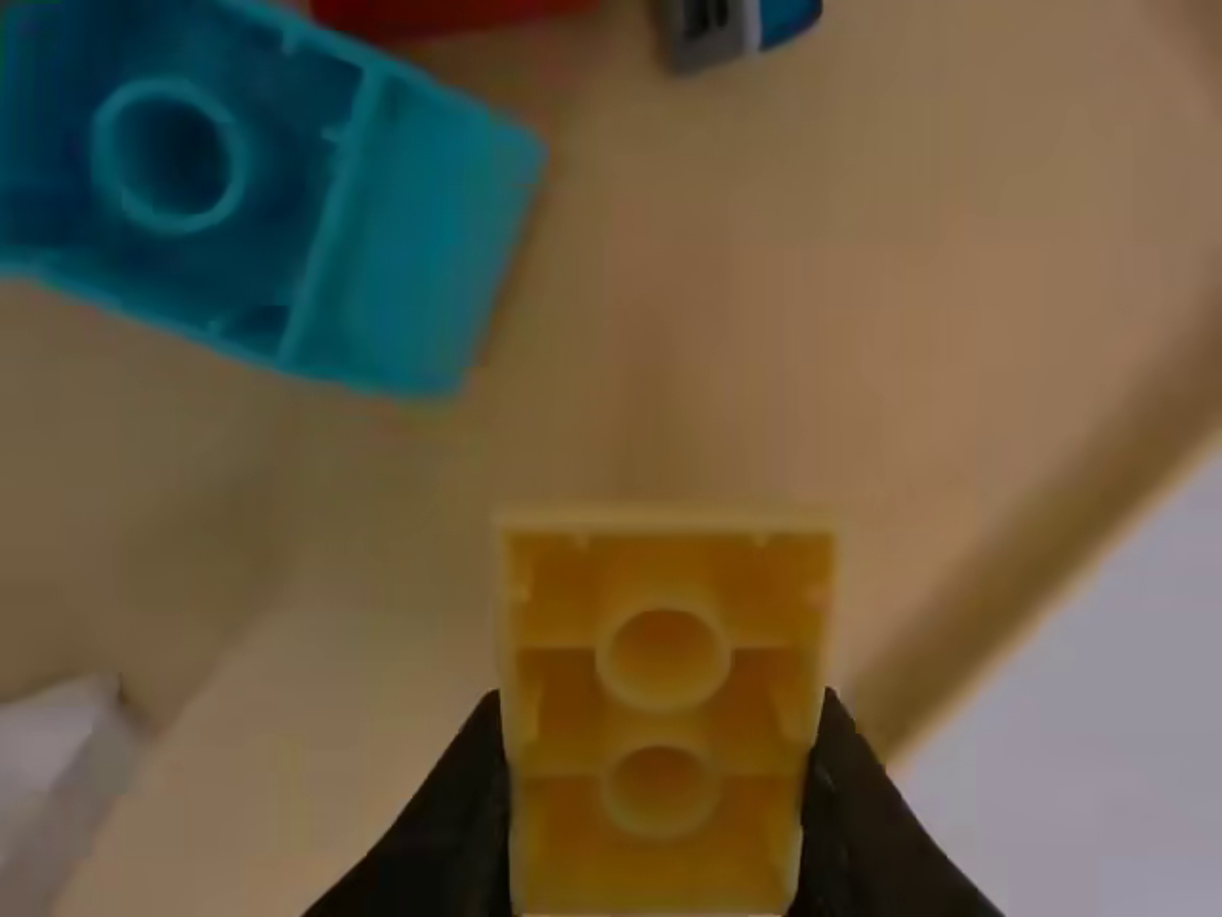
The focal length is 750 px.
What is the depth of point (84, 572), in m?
0.108
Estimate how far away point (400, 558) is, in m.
0.112
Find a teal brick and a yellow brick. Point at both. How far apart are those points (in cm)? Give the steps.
Teal brick: pixel (413, 232), depth ~ 8.0 cm
Yellow brick: pixel (657, 717), depth ~ 7.2 cm
Offset across the image ~ 5.6 cm
Depth offset = 8.0 - 7.2 = 0.8 cm
Distance = sqrt(offset across the image**2 + depth offset**2) = sqrt(5.6**2 + 0.8**2) = 5.7 cm
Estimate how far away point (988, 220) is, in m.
0.104
